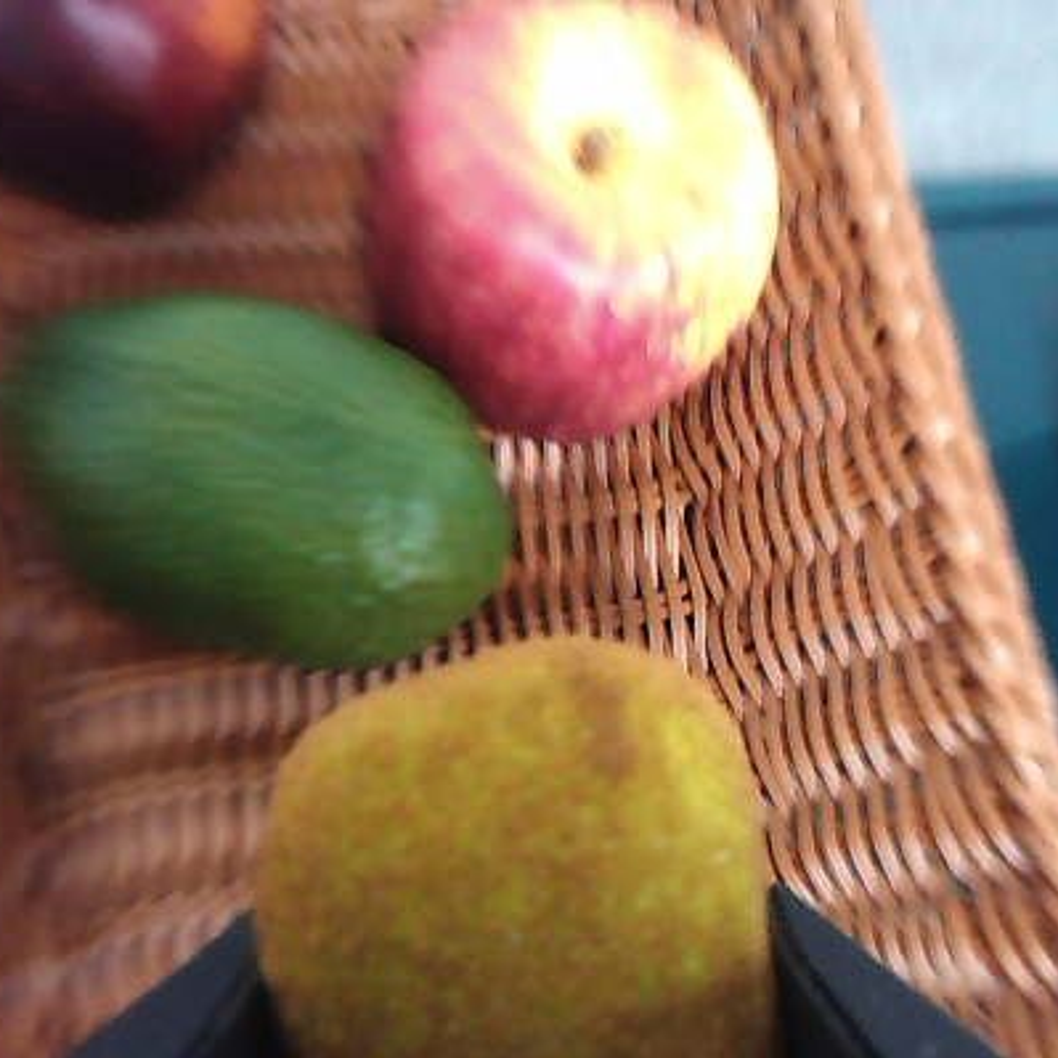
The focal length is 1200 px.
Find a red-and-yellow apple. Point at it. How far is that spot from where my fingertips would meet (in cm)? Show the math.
Where the fingertips would meet: pixel (541, 927), depth ≈ 12.3 cm
Red-and-yellow apple: pixel (576, 210), depth ≈ 18.3 cm
Forward = object depth - fingertip depth = 18.3 - 12.3 = 6.0 cm
Right of the fingertips ≈ 0.6 cm
Down from the fingertips ≈ -9.5 cm
Total distance = √(forward² + right² + down²) = √(6.0² + 0.6² + (-9.5)²) = 11.3 cm
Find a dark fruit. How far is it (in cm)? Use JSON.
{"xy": [88, 83], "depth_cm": 19.2}
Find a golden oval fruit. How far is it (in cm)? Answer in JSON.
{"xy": [513, 955], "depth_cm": 9.3}
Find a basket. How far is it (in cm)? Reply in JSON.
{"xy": [913, 666], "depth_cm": 20.1}
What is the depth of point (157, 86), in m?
0.195
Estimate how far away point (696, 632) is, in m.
0.237
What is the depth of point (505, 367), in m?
0.195
